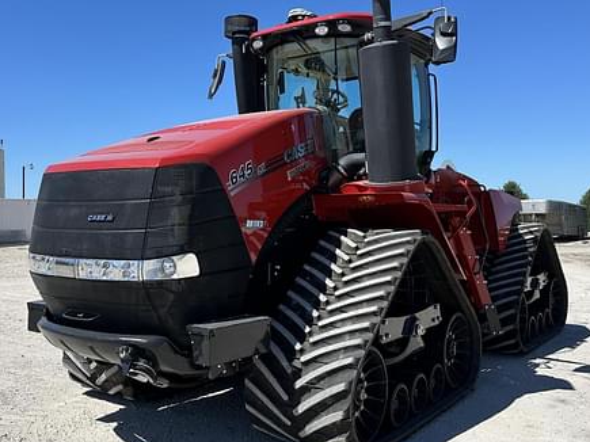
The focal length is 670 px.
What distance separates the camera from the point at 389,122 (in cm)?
459

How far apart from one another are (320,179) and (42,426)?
2712mm

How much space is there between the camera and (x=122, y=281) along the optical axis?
3882mm

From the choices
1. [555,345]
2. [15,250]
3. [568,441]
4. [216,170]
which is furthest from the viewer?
[15,250]

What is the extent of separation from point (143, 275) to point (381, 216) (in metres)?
2.07

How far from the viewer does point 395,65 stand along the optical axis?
453 centimetres

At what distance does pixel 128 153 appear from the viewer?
4.23m

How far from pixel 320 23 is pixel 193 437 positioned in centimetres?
335

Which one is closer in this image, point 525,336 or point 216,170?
point 216,170

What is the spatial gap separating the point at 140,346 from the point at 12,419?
189 centimetres

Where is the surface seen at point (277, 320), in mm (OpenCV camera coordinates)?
(-114, 638, 4321)

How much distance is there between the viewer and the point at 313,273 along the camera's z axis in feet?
15.0

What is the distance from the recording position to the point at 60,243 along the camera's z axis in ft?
14.0

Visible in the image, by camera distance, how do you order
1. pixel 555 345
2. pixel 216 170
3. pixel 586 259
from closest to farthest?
pixel 216 170 → pixel 555 345 → pixel 586 259

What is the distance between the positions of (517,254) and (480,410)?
299 cm

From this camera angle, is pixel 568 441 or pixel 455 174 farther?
pixel 455 174

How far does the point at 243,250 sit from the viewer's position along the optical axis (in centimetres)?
413

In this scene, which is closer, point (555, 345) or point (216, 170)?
point (216, 170)

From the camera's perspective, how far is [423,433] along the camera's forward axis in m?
4.75

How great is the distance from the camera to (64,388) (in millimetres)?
5851

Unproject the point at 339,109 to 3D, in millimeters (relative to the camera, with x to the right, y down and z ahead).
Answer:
(368, -924, 5479)

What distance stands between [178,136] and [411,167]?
1.65 metres

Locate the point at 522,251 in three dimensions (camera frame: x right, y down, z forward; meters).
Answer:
(2.67, 0.35, 7.90)
